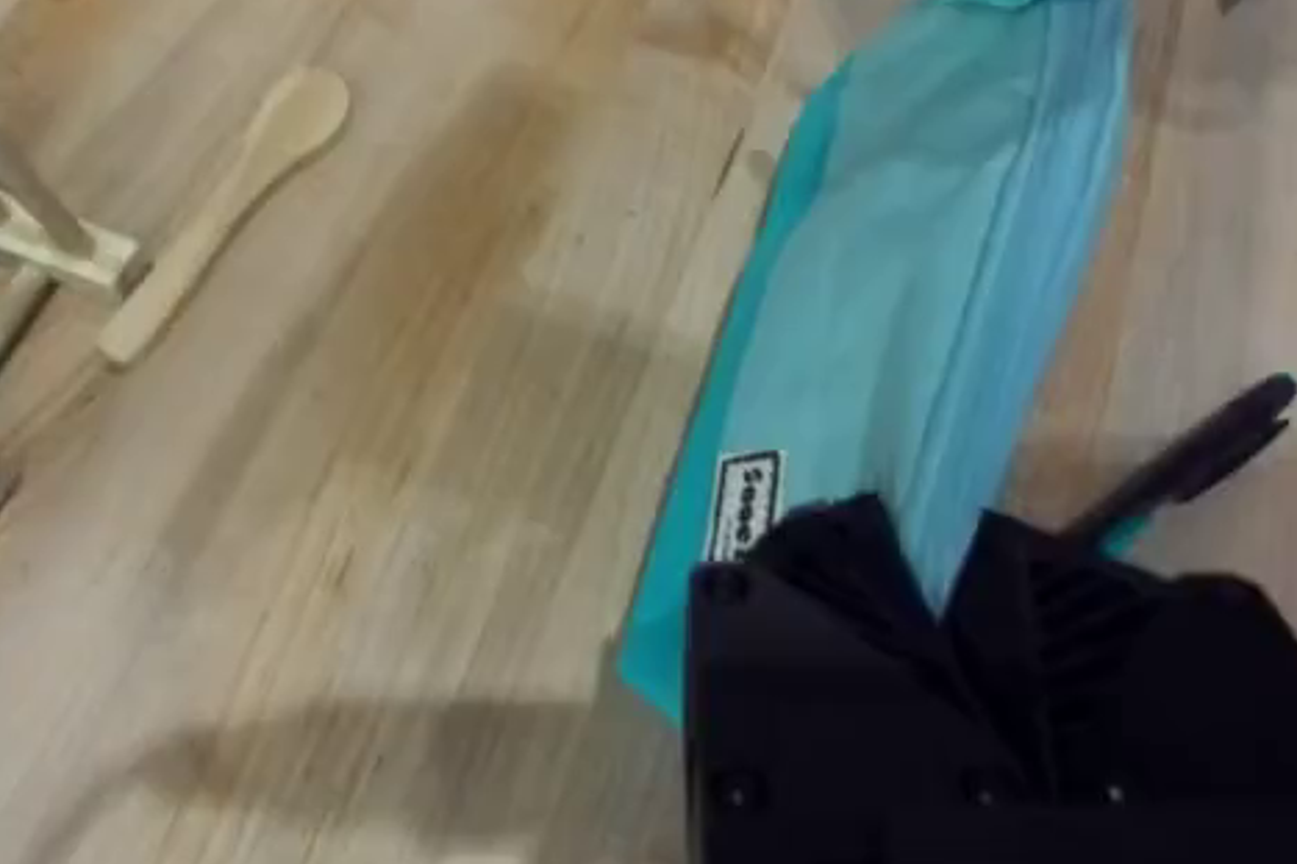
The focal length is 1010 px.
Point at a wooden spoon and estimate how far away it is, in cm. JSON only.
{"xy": [304, 109], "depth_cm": 31.5}
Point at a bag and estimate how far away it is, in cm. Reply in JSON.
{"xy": [945, 173], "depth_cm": 21.4}
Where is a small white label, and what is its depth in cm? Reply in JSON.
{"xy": [748, 476], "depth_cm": 21.4}
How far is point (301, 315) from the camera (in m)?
0.294
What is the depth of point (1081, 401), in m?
0.312
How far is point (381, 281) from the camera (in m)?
0.301
